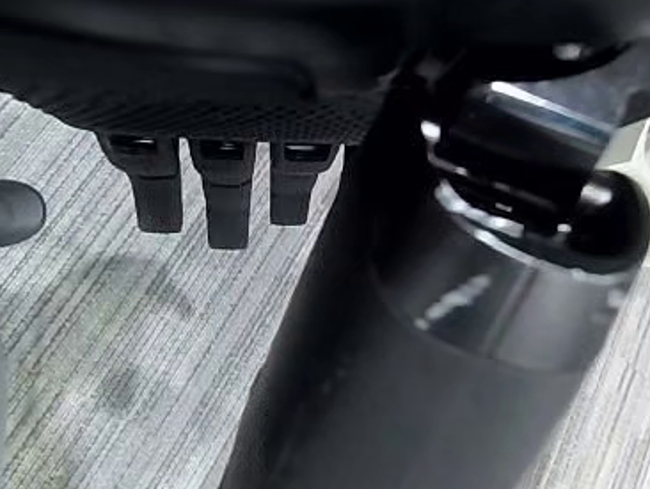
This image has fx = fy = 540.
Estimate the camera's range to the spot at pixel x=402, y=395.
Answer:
66 mm
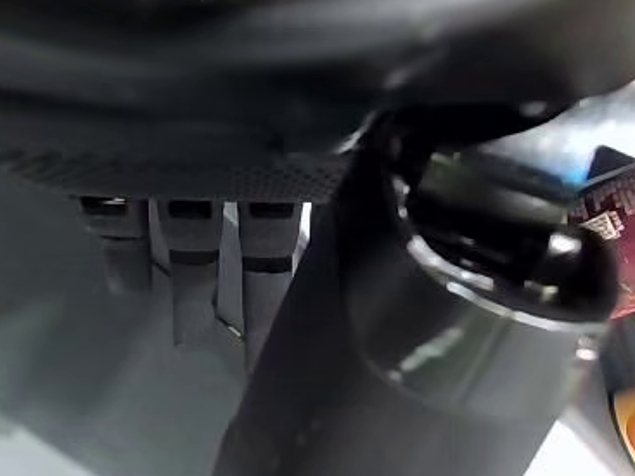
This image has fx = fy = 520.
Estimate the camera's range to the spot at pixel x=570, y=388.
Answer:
64 mm
